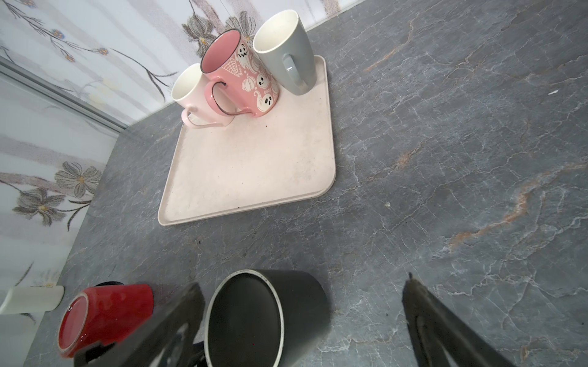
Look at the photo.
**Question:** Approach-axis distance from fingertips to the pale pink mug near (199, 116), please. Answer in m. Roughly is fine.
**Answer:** 0.34 metres

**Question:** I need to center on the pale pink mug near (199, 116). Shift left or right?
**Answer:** left

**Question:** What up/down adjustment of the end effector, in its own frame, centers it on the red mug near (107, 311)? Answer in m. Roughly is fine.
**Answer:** 0.22 metres down

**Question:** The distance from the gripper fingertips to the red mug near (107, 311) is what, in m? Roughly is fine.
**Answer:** 0.38 metres

